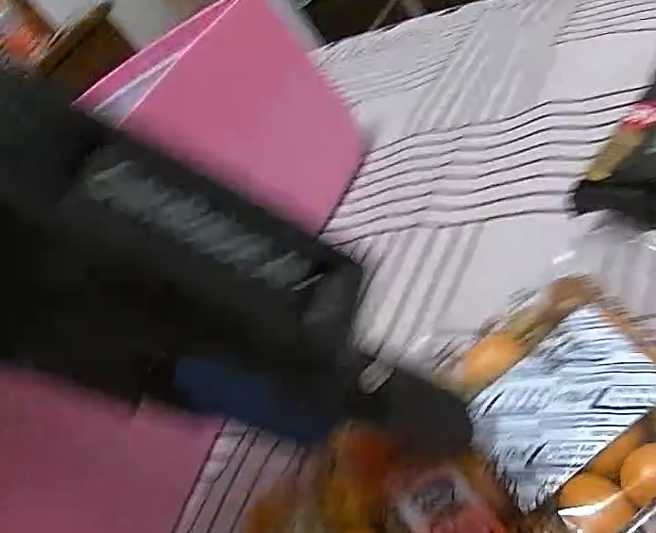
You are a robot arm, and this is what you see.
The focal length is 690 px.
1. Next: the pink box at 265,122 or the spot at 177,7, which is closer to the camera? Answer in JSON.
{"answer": "pink box at 265,122"}
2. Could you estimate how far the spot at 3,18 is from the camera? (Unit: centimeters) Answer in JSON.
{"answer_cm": 129.2}
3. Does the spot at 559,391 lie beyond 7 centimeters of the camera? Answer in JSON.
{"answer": true}
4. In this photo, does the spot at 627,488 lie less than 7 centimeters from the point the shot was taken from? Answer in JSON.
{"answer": false}
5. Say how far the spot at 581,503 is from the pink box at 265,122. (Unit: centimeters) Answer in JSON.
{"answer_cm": 23.6}
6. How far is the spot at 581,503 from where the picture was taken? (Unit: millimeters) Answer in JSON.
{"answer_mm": 145}
